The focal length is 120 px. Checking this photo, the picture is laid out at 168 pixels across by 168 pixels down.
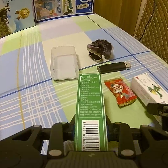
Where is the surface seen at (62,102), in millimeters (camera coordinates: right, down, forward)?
(-38, 33, 219)

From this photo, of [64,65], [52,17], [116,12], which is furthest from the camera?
[116,12]

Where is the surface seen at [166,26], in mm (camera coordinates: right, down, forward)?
(500, -358, 569)

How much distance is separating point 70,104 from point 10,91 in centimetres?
13.7

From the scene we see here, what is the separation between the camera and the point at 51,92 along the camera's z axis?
0.23m

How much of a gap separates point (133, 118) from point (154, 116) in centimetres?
3.9

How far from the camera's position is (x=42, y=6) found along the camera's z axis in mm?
435

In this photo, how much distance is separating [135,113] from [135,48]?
227mm

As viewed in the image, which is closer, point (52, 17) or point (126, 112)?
point (126, 112)

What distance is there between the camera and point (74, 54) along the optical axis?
12.31 inches

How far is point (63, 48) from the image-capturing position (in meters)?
0.33

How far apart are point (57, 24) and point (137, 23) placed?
697mm

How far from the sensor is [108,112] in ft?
0.68

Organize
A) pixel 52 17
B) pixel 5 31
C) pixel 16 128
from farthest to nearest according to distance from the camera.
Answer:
pixel 52 17 > pixel 5 31 > pixel 16 128

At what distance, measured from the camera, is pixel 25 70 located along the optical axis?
0.28 meters

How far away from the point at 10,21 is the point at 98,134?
51.1 cm

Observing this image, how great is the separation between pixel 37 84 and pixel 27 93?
0.095ft

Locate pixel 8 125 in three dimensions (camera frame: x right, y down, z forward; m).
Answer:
(-0.137, 0.072, 0.183)

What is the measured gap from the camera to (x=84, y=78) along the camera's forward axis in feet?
0.49

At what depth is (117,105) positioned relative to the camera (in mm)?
215

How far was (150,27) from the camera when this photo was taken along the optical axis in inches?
26.97

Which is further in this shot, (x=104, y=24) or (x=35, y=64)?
(x=104, y=24)

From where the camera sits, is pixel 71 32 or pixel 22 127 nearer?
pixel 22 127
